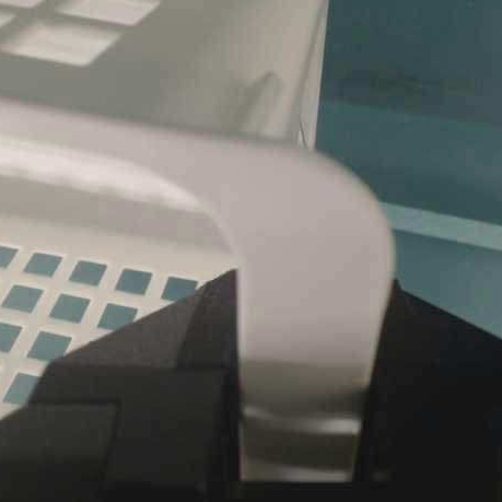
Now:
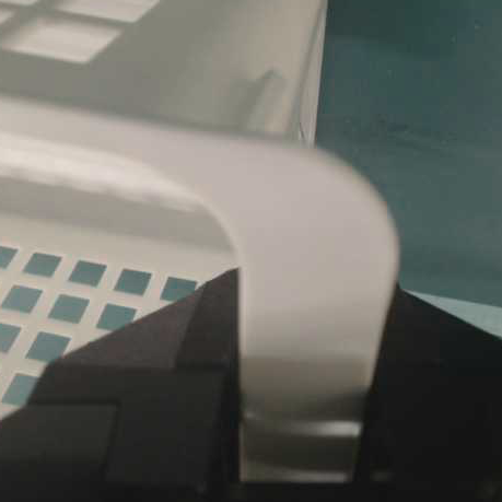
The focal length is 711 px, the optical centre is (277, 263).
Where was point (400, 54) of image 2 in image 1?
[429, 28]
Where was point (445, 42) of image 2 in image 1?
[461, 20]
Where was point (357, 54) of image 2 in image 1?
[398, 27]
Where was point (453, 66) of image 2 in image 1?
[466, 38]
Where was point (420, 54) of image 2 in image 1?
[443, 29]
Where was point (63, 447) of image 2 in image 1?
on the gripper
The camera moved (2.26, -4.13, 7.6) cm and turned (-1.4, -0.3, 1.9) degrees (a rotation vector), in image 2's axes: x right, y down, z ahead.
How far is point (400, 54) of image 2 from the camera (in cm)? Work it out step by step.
Same point in image 1: (429, 28)
Lens distortion: small
Without the rotation = (429, 28) rotated by (1.4, 0.3, -1.9) degrees = (426, 3)
Parallax in y = 3 - 54 = -51 px
Pixels from centre = 3 - 263 = -260 px
Depth = (focal length * move down - pixels from centre * move ahead) / parallax = (711 * (-4.13) - (-260) * 7.6) / (-51) = (-2936.43 - (-1976)) / (-51) = -960.43 / (-51) = 18.8 cm
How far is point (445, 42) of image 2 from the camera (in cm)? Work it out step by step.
Same point in image 1: (461, 20)
Lens distortion: small
Without the rotation = (461, 20) rotated by (1.4, 0.3, -1.9) degrees = (458, -6)
Parallax in y = -6 - 42 = -48 px
Pixels from centre = -6 - 263 = -269 px
Depth = (focal length * move down - pixels from centre * move ahead) / parallax = (711 * (-4.13) - (-269) * 7.6) / (-48) = (-2936.43 - (-2044.4)) / (-48) = -892.03 / (-48) = 18.6 cm
